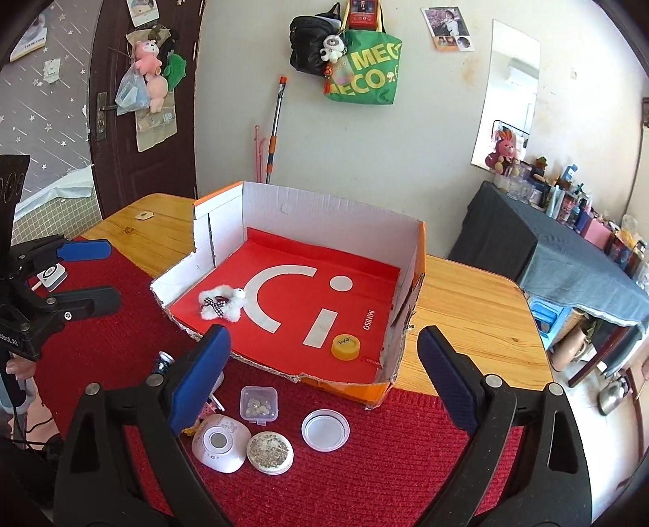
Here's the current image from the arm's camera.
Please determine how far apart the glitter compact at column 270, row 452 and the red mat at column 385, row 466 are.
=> Around 10 cm
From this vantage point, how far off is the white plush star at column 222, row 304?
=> Around 27 cm
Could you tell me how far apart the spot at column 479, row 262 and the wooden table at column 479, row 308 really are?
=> Around 75 cm
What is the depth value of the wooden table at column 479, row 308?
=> Around 34 cm
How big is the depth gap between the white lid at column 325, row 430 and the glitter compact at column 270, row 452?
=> Around 4 cm
